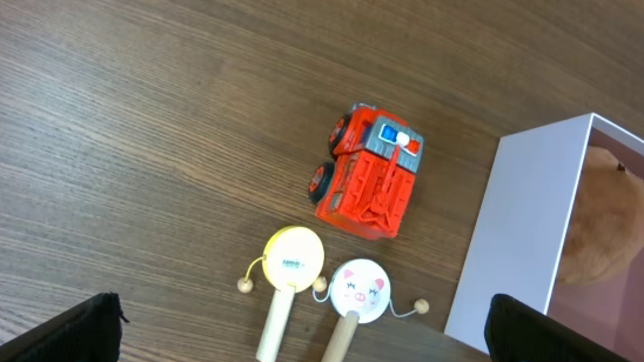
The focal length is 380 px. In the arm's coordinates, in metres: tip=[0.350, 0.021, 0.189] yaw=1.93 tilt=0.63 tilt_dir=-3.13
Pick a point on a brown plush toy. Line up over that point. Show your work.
Brown plush toy: pixel (609, 222)
Spot straight below the gripper: (238, 256)
Error right in the image ≈ 0.254 m
Error up in the image ≈ 0.028 m
Image right, in the arm's axes = (cos(yaw), sin(yaw)) = (cos(1.93), sin(1.93)) = (-0.352, 0.936)
Image up, in the arm's axes = (-sin(yaw), cos(yaw)) = (-0.936, -0.352)
Move = error right * image right + error up * image up = 0.254 * (-0.352, 0.936) + 0.028 * (-0.936, -0.352) = (-0.116, 0.228) m
Goal = tip + move = (0.350, 0.021) + (-0.116, 0.228) = (0.234, 0.249) m
Length of the move = sqrt((-0.116)^2 + 0.228^2) = 0.256 m
Lined up to begin with (within 0.02 m)? 0.256 >= 0.02, so no
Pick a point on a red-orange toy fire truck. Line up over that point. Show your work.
Red-orange toy fire truck: pixel (359, 190)
Spot straight below the gripper: (238, 256)
Error right in the image ≈ 0.069 m
Error up in the image ≈ 0.045 m
Image right, in the arm's axes = (cos(yaw), sin(yaw)) = (cos(1.93), sin(1.93)) = (-0.352, 0.936)
Image up, in the arm's axes = (-sin(yaw), cos(yaw)) = (-0.936, -0.352)
Move = error right * image right + error up * image up = 0.069 * (-0.352, 0.936) + 0.045 * (-0.936, -0.352) = (-0.066, 0.049) m
Goal = tip + move = (0.350, 0.021) + (-0.066, 0.049) = (0.284, 0.070) m
Length of the move = sqrt((-0.066)^2 + 0.049^2) = 0.082 m
Lined up to begin with (within 0.02 m)? 0.082 >= 0.02, so no
